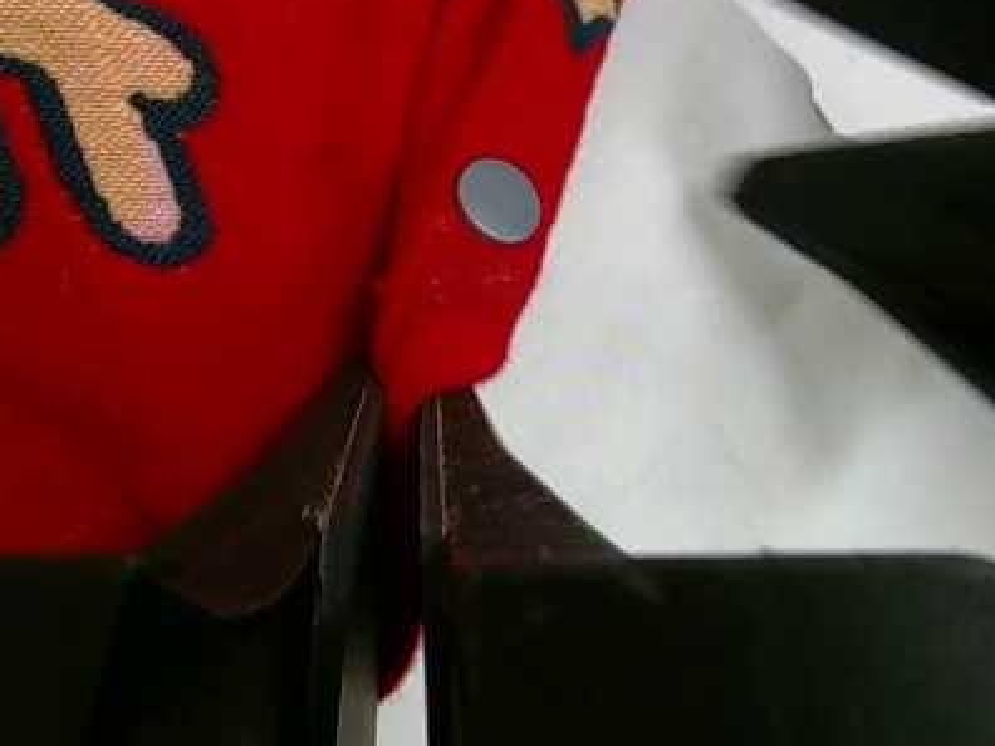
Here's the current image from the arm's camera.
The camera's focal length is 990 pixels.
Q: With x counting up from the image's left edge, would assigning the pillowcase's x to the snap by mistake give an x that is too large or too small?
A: Too small.
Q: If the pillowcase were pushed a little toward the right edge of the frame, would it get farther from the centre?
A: No.
